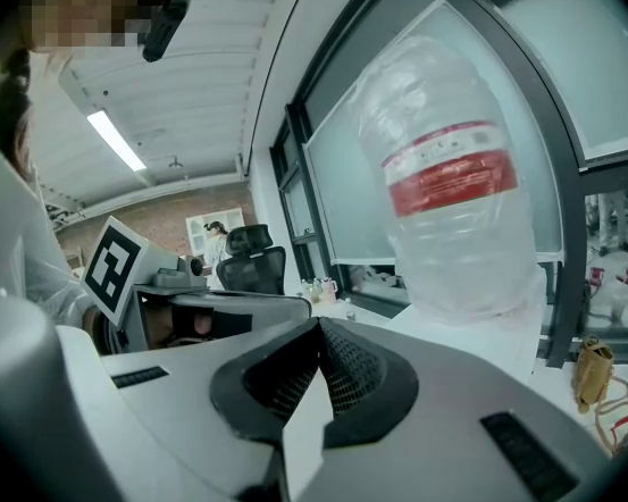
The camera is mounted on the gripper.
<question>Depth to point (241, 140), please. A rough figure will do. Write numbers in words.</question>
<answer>eight feet</answer>
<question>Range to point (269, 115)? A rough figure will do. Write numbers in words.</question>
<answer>six feet</answer>
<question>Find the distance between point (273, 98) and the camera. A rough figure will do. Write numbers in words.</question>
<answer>five feet</answer>
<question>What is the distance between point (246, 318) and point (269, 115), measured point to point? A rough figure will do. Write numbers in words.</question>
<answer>eight feet</answer>
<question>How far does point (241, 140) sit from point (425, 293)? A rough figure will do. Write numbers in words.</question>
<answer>ten feet</answer>
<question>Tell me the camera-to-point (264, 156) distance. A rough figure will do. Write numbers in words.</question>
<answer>eight feet</answer>
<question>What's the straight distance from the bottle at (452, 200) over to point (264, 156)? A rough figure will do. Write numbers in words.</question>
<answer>nine feet</answer>
